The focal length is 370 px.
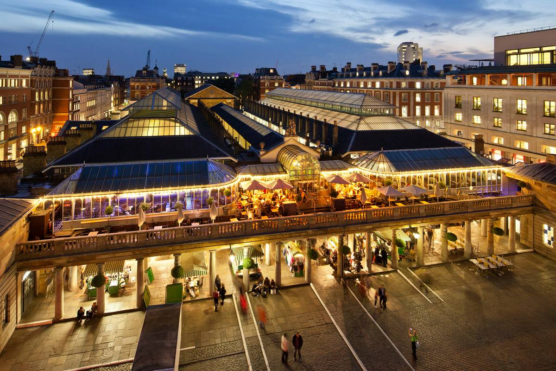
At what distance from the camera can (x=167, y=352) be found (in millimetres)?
20891

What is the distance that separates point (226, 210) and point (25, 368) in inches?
784

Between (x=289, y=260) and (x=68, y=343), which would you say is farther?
(x=289, y=260)

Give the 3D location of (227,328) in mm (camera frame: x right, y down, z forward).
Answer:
(-3936, 11192, 28750)

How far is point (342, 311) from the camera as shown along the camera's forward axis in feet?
100

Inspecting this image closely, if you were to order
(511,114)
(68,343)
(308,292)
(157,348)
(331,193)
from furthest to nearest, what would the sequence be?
(511,114) > (331,193) > (308,292) > (68,343) > (157,348)

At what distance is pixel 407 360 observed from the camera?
2470 centimetres

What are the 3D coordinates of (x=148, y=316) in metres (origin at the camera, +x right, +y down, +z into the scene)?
(-8.57, 8.72, 24.38)

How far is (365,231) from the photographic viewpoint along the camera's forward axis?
117 feet

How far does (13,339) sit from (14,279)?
4.34 metres

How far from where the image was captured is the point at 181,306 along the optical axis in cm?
2698

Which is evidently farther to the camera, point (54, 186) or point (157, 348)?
point (54, 186)

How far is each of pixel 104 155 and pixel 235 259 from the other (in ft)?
62.2

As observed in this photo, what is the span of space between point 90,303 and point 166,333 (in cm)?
1401

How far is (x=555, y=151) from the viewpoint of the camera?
209ft

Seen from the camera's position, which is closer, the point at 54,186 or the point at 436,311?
the point at 436,311

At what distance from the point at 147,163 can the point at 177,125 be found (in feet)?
31.1

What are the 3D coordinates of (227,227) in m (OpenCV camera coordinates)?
(-4.43, 3.70, 32.38)

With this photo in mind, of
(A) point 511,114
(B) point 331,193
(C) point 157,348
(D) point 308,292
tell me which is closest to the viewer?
(C) point 157,348

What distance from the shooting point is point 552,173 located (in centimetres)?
3909

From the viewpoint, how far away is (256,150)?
51.1m

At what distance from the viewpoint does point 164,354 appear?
67.9 ft

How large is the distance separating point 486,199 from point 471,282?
9263 millimetres
